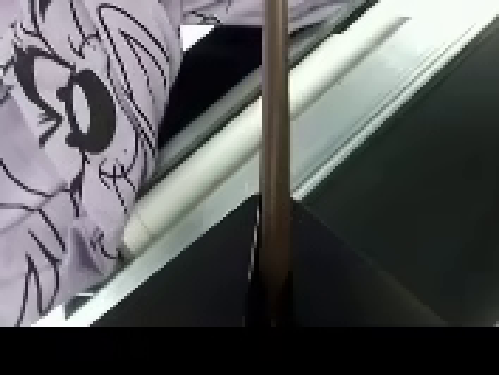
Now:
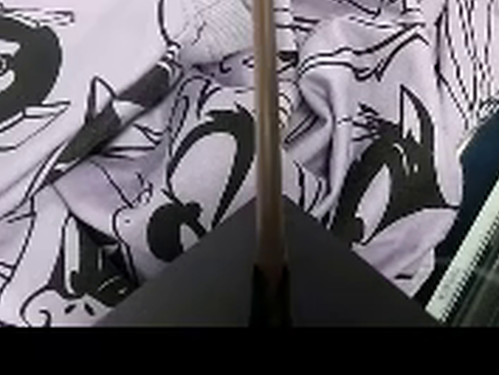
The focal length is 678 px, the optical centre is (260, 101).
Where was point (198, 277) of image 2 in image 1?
on the gripper
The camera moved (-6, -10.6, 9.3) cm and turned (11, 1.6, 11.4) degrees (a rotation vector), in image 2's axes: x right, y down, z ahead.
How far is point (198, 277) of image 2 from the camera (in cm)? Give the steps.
Same point in image 1: it moves with the camera, so can't triangulate
Depth ~ 11.6 cm
